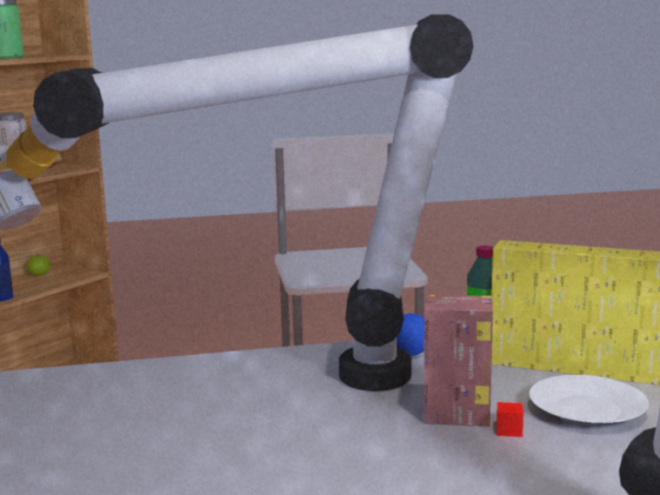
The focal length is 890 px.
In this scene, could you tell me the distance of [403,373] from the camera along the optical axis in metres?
1.33

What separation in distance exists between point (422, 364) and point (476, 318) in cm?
27.5

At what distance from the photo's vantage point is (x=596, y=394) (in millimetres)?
1278

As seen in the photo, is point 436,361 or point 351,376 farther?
point 351,376

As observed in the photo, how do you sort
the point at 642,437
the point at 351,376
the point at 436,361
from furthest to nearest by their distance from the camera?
the point at 351,376 > the point at 436,361 > the point at 642,437

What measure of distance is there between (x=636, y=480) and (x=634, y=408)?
363 mm

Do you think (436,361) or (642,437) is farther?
(436,361)

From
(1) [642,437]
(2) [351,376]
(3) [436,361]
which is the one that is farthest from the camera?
(2) [351,376]

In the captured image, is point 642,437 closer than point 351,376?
Yes

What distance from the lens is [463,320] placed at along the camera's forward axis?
3.825ft

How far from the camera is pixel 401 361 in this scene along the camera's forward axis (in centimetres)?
133.8

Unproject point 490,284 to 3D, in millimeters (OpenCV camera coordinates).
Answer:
(267, 61, 1476)

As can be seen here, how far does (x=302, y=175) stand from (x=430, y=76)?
1.77m

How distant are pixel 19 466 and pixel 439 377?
55.1cm

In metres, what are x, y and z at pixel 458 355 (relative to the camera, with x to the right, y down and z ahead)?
(0.170, 0.143, 1.179)

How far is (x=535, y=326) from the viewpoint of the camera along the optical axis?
136.8 centimetres

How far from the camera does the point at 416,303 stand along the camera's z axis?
2.74 m

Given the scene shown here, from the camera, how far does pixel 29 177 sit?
1.26 metres

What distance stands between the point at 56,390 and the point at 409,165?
2.064ft

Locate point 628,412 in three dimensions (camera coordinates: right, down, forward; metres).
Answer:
(0.406, 0.225, 1.211)

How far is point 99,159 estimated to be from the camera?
91.40 inches

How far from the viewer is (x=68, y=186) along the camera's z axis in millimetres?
2415

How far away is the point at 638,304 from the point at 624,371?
4.23 inches
